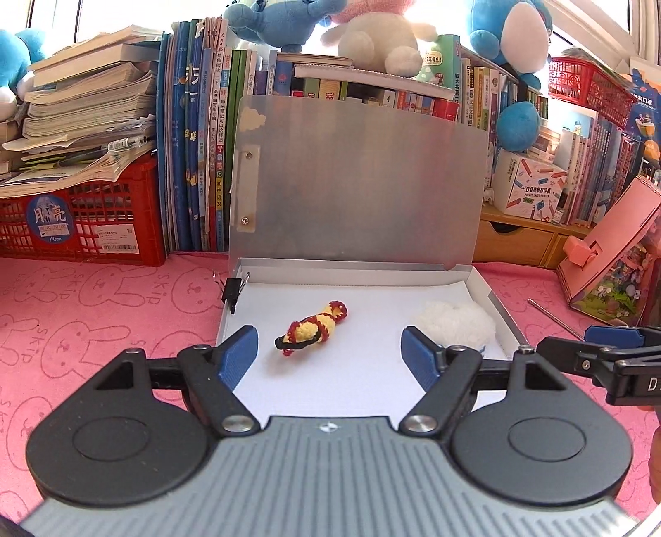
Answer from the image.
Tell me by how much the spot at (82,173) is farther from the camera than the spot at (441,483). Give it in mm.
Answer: 163
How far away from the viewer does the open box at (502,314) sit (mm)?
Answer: 312
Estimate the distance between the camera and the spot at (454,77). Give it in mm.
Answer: 341
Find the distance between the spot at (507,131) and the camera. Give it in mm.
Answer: 372
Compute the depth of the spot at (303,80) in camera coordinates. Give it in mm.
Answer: 321
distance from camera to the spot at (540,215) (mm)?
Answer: 427
